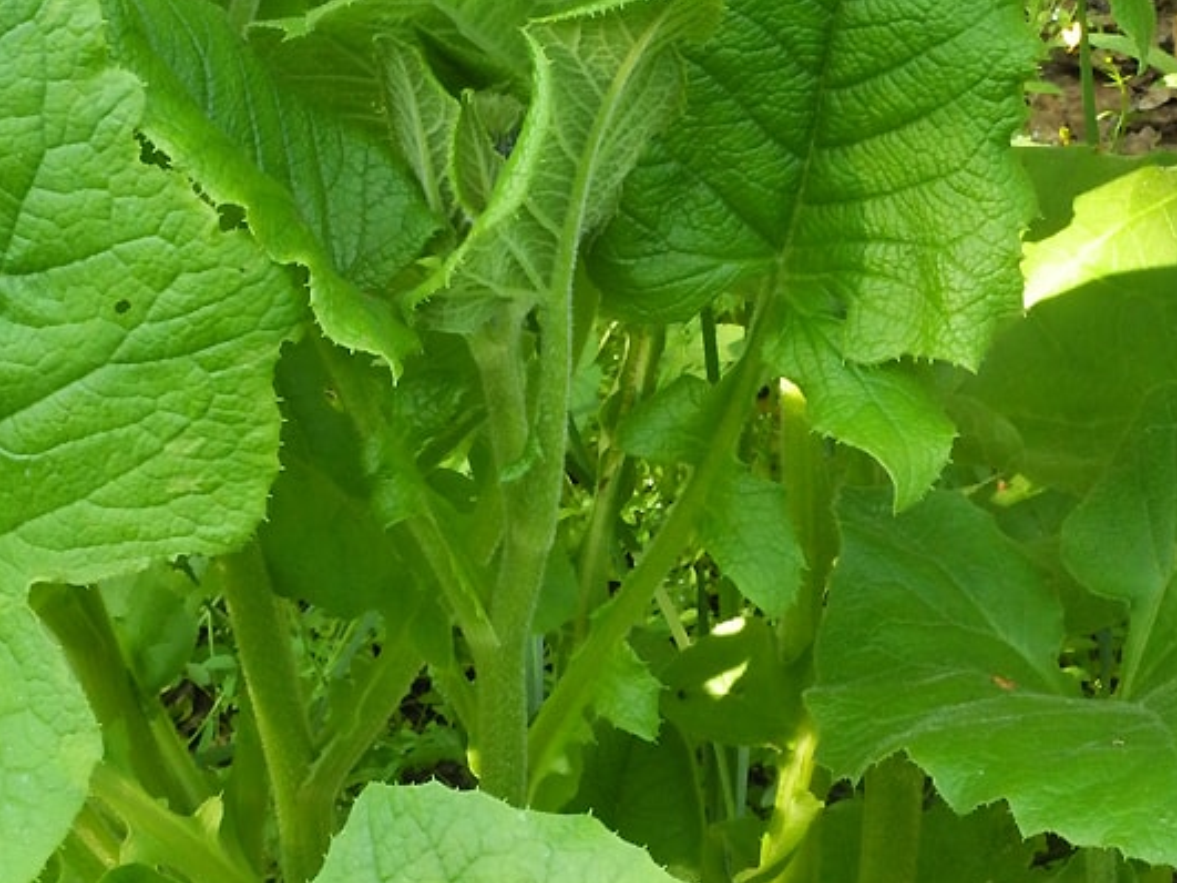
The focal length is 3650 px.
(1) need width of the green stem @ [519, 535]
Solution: 0.02 m
